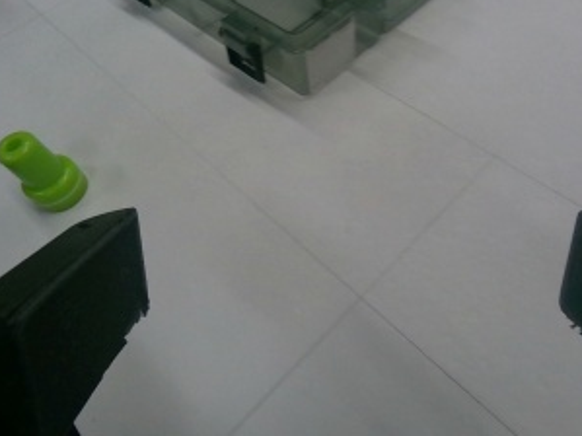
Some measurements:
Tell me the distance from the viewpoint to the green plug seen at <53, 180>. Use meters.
The green plug seen at <53, 180> sits about 0.197 meters away.
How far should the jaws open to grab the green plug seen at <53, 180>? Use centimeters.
Close to 2.2 centimeters.
